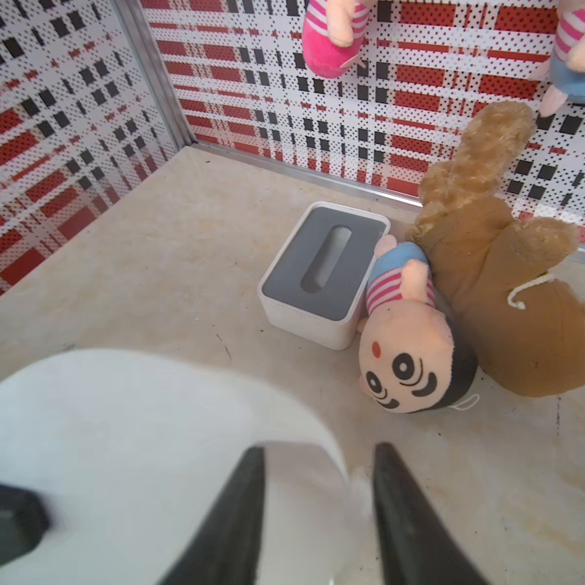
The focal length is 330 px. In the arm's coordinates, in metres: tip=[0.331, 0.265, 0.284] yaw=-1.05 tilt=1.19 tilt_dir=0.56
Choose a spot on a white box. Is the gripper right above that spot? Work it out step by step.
White box: at (326, 273)
Where the gripper would land: (342, 559)
Error right in the picture ≈ -0.006 m
Error up in the picture ≈ 0.266 m
Picture right, in the arm's axes = (cos(yaw), sin(yaw)) = (cos(-1.05), sin(-1.05)) = (0.498, -0.867)
Picture up, in the arm's axes = (-sin(yaw), cos(yaw)) = (0.867, 0.498)
Move = error right · picture right + error up · picture up = -0.006 · (0.498, -0.867) + 0.266 · (0.867, 0.498) = (0.228, 0.138) m
Goal = tip + move = (0.331, 0.265) + (0.228, 0.138) = (0.559, 0.403) m
Distance to move = √(0.228² + 0.138²) = 0.267 m
Lined up (within 0.02 m)? 0.267 ≥ 0.02, so no
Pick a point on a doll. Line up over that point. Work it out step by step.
Doll: at (406, 364)
Where the gripper would land: (342, 559)
Error right in the picture ≈ 0.067 m
Error up in the picture ≈ 0.124 m
Picture right, in the arm's axes = (cos(yaw), sin(yaw)) = (cos(-1.05), sin(-1.05)) = (0.498, -0.867)
Picture up, in the arm's axes = (-sin(yaw), cos(yaw)) = (0.867, 0.498)
Move = error right · picture right + error up · picture up = 0.067 · (0.498, -0.867) + 0.124 · (0.867, 0.498) = (0.141, 0.004) m
Goal = tip + move = (0.331, 0.265) + (0.141, 0.004) = (0.472, 0.269) m
Distance to move = √(0.141² + 0.004²) = 0.141 m
Lined up before the move (within 0.02 m)? 0.141 ≥ 0.02, so no
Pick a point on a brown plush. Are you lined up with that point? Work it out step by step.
Brown plush: at (516, 304)
Where the gripper would land: (342, 559)
Error right in the picture ≈ 0.179 m
Error up in the picture ≈ 0.174 m
Picture right, in the arm's axes = (cos(yaw), sin(yaw)) = (cos(-1.05), sin(-1.05)) = (0.498, -0.867)
Picture up, in the arm's axes = (-sin(yaw), cos(yaw)) = (0.867, 0.498)
Move = error right · picture right + error up · picture up = 0.179 · (0.498, -0.867) + 0.174 · (0.867, 0.498) = (0.240, -0.069) m
Goal = tip + move = (0.331, 0.265) + (0.240, -0.069) = (0.571, 0.196) m
Distance to move = √(0.240² + (-0.069)²) = 0.250 m
Lined up (within 0.02 m)? 0.250 ≥ 0.02, so no
